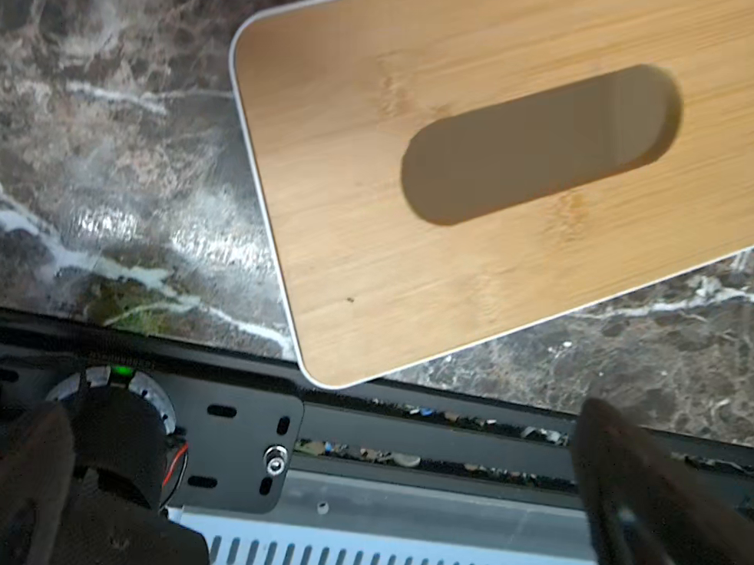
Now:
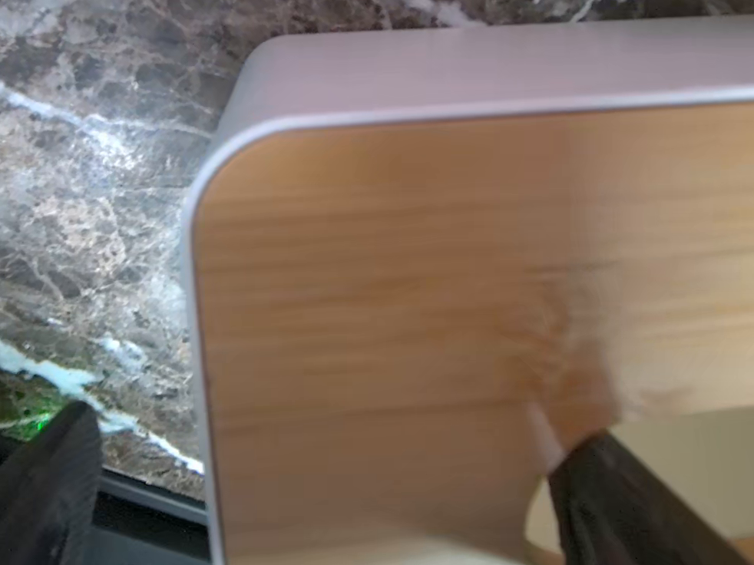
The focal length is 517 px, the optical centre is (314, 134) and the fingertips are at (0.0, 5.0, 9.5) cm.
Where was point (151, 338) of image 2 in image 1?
[201, 237]
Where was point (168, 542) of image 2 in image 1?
[234, 382]
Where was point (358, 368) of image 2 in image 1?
[305, 114]
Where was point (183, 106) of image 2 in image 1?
[199, 78]
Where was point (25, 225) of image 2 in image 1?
[112, 173]
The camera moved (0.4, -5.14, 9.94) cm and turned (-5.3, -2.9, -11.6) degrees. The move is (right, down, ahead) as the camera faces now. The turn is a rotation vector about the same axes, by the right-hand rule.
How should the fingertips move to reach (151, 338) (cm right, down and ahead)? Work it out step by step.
Same point in image 1: (201, 237)
Lens distortion: small
Corrected for the turn = (201, 237) rotated by (5.3, 2.9, 11.6) degrees = (216, 166)
Disparity in y = 166 − 338 = -172 px
Pixels from centre = 166 − 134 = 32 px
Depth = (focal length × move down − pixels from centre × move ahead) / disparity = (517 × (-5.14) − 32 × 9.94) / (-172) = (-2657.38 − 318.08) / (-172) = -2975.46 / (-172) = 17.3 cm
Right of the camera ≈ -5.5 cm
Down from the camera ≈ 6.4 cm
From the fingertips = (right, down, depth) − fingertips = (-5.5, 6.4, 17.3) − (0.0, 5.0, 9.5) = (-5.5, 1.4, 7.8) cm
Would closing now pinch that exact spot? no
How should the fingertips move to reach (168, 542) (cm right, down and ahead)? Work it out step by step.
Same point in image 1: (234, 382)
Lens distortion: small
Corrected for the turn = (234, 382) rotated by (5.3, 2.9, 11.6) degrees = (222, 307)
Disparity in y = 307 − 542 = -235 px
Pixels from centre = 307 − 134 = 173 px
Depth = (focal length × move down − pixels from centre × move ahead) / disparity = (517 × (-5.14) − 173 × 9.94) / (-235) = (-2657.38 − 1719.62) / (-235) = -4377 / (-235) = 18.6 cm
Right of the camera ≈ -5.3 cm
Down from the camera ≈ 13.8 cm
From the fingertips = (right, down, depth) − fingertips = (-5.3, 13.8, 18.6) − (0.0, 5.0, 9.5) = (-5.3, 8.8, 9.1) cm
Would closing now pinch that exact spot? no
